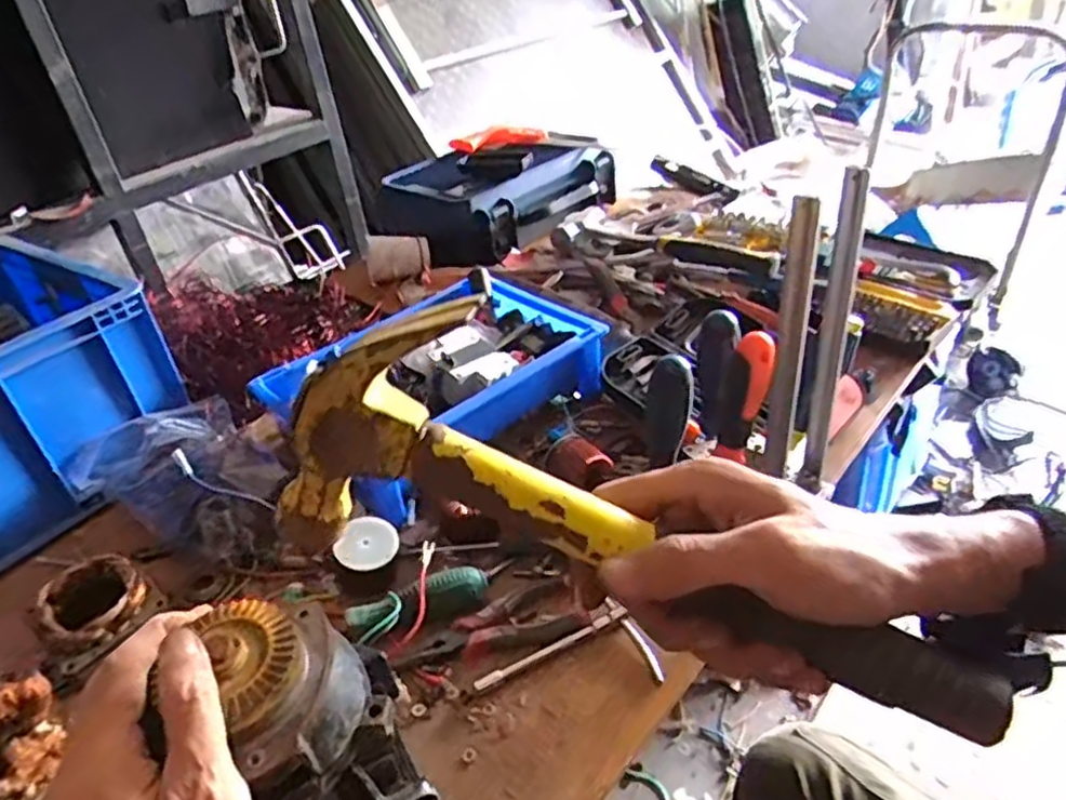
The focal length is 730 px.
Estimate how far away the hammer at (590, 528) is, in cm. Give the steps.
Edge pixels: (287, 482), (1011, 688)
True size across the line of sight ≈ 29.3 cm
Size in the image = √((1011 - 287)² + (688 - 482)²) = 753 px
Distance = focal length × true size / size in the image = 730 × 29.3 / 753 = 28.4 cm
